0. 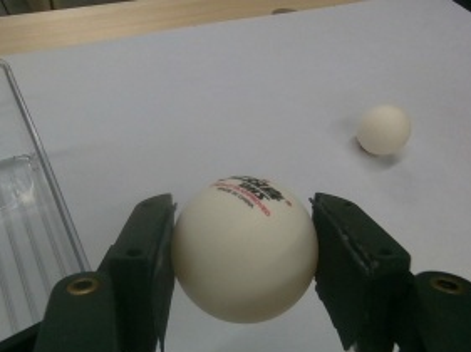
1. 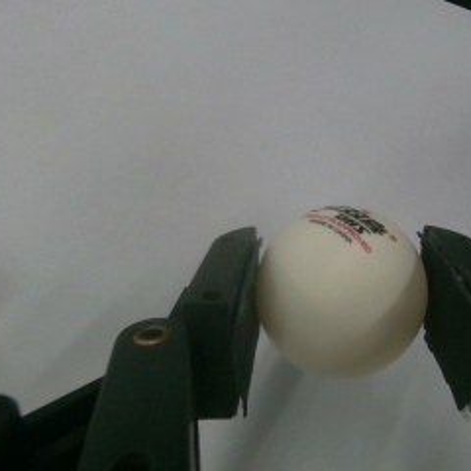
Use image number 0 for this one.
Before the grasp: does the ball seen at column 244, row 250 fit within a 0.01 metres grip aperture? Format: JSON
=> {"estimate": false}
